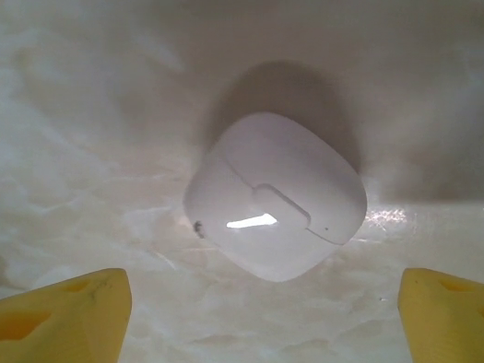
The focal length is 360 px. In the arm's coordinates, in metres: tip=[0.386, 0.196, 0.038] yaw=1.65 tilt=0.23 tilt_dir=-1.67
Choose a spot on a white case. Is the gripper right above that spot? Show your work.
White case: at (277, 196)
Where the gripper would land: (272, 263)
Error right in the picture ≈ 0.001 m
Error up in the picture ≈ 0.023 m
Picture right, in the arm's axes = (cos(yaw), sin(yaw)) = (cos(1.65), sin(1.65)) = (-0.079, 0.997)
Picture up, in the arm's axes = (-sin(yaw), cos(yaw)) = (-0.997, -0.079)
Move = error right × picture right + error up × picture up = 0.001 × (-0.079, 0.997) + 0.023 × (-0.997, -0.079) = (-0.023, -0.001) m
Target = tip + move = (0.386, 0.196) + (-0.023, -0.001) = (0.363, 0.195) m
Distance to move = √((-0.023)² + (-0.001)²) = 0.023 m
Lined up (within 0.02 m)? 0.023 ≥ 0.02, so no
